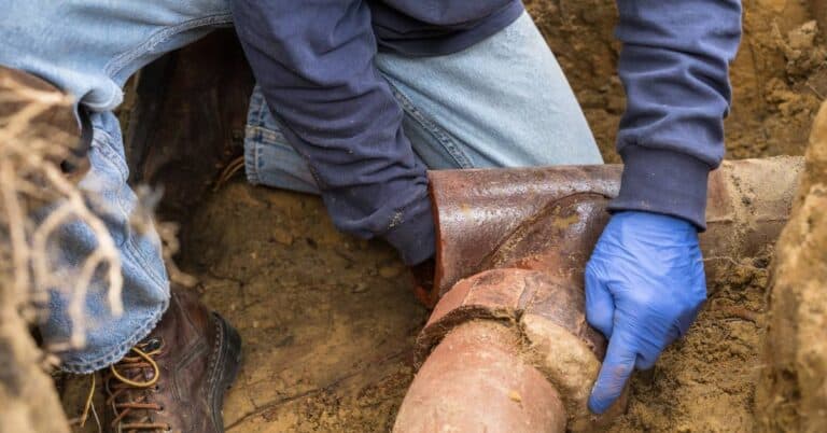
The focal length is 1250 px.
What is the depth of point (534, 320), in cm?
103.5
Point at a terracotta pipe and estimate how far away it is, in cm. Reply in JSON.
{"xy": [551, 190], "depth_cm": 115.2}
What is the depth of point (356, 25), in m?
1.199
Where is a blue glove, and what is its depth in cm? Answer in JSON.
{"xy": [640, 293], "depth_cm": 106.8}
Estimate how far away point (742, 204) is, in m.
1.149
